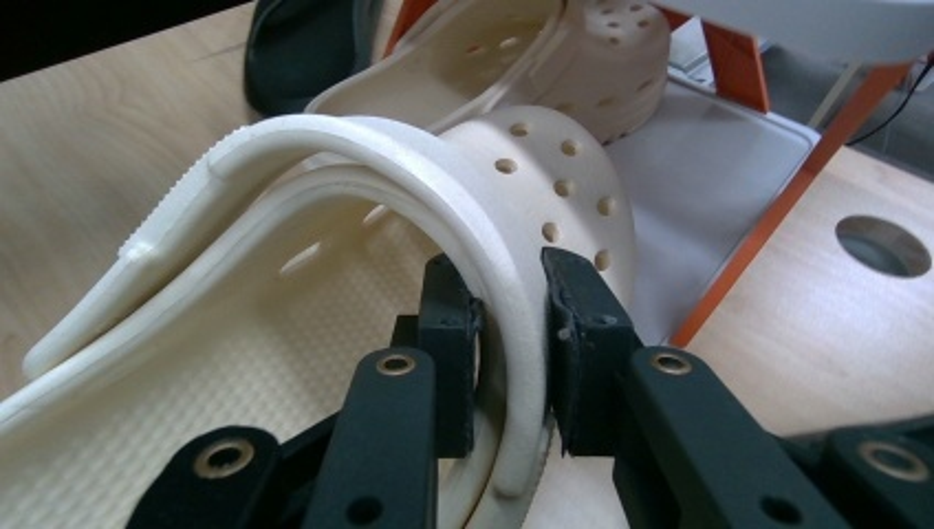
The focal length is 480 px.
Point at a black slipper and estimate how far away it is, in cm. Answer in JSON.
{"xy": [309, 45], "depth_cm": 37.4}
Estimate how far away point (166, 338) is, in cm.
13.6
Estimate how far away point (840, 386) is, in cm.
22.8
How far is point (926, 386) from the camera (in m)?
0.229
